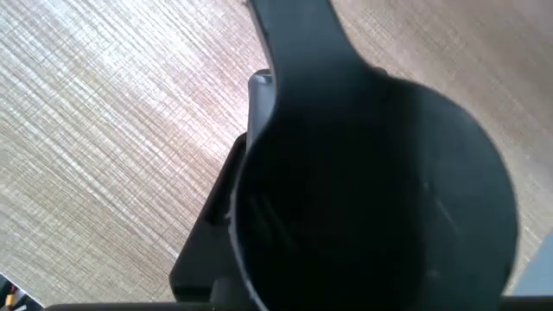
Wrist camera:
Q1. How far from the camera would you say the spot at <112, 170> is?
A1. Looks like 15.5cm.

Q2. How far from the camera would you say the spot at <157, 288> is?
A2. Looks like 15.9cm.

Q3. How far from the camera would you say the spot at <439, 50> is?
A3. Looks like 19.1cm.

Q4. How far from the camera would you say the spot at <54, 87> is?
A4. Looks like 14.9cm.

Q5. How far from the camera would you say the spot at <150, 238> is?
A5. Looks like 16.0cm.

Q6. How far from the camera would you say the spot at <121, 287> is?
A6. Looks like 15.5cm.

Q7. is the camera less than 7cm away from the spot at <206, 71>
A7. no

